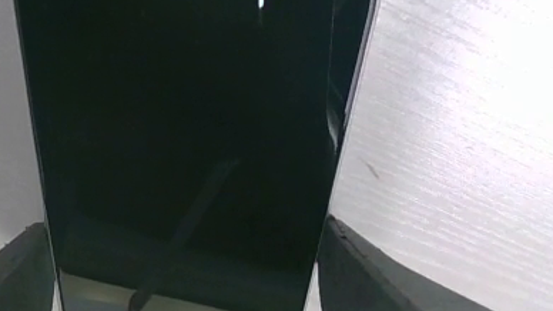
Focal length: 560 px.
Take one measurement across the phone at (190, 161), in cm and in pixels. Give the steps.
Actual size ≈ 6.8 cm
Edges: (39, 161), (338, 161)
Size in pixels = 338 - 39 = 299 px
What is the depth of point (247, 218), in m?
0.136
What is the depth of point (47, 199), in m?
0.130
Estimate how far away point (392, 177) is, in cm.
14.3
